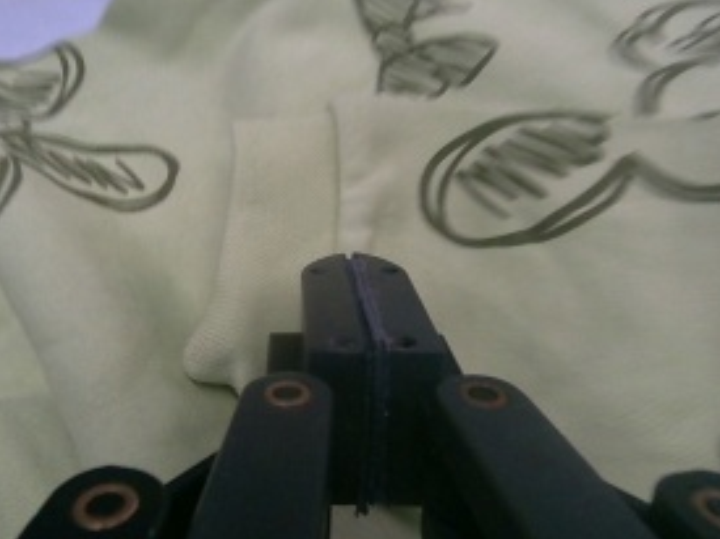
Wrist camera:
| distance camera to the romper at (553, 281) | 4.5 in |
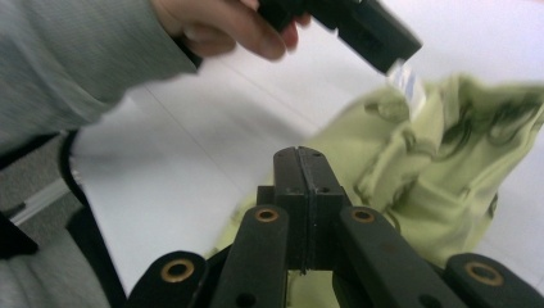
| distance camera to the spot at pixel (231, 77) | 12.7 in |
